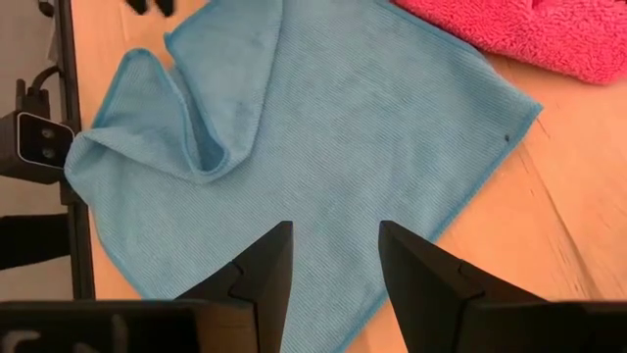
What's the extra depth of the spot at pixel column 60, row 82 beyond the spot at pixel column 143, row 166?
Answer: 4.0 cm
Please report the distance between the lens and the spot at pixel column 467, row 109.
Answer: 21.5 cm
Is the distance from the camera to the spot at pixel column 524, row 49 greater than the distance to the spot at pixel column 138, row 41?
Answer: No
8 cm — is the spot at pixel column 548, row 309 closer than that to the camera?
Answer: Yes
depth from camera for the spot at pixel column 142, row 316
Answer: 3.4 cm
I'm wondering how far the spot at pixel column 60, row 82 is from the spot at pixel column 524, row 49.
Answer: 39.5 cm
